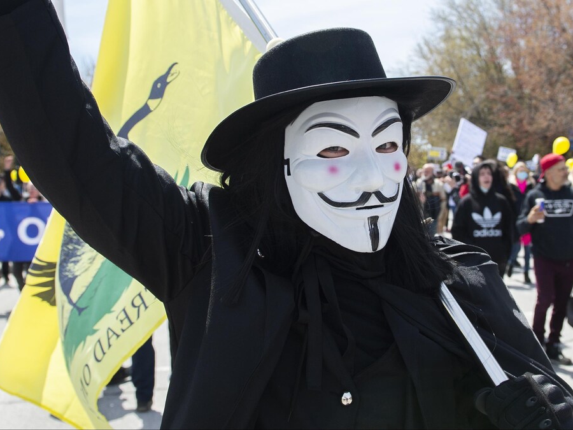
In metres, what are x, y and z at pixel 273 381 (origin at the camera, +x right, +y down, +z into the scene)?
(-0.03, 0.41, 1.61)

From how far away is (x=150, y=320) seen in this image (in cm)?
263

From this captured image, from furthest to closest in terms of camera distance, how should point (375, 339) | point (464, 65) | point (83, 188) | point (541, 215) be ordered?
point (464, 65) → point (541, 215) → point (375, 339) → point (83, 188)

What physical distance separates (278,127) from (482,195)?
200 inches

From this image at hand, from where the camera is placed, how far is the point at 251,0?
105 inches

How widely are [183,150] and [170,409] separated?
1485 mm

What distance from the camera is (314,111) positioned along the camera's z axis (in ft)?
5.69

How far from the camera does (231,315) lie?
150 cm

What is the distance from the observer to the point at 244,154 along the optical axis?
182cm

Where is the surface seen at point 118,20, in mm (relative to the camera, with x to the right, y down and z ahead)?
(-767, -891, 2976)

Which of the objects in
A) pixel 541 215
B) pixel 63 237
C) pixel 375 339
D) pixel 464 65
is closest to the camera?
pixel 375 339

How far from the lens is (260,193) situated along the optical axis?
1782 mm

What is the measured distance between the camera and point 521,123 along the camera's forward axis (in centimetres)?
3064

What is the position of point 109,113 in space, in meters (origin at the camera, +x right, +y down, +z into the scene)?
(-0.81, -0.47, 2.99)

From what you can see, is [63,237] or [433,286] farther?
[63,237]

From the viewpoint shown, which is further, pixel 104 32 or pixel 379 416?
pixel 104 32

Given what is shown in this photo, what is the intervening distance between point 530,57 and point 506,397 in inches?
1200

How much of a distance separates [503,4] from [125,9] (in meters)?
31.8

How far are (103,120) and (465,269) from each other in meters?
1.07

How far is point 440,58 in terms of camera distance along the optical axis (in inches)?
1299

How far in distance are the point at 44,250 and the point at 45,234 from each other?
8 centimetres

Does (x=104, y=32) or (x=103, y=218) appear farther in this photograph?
(x=104, y=32)

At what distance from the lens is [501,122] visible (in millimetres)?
31562
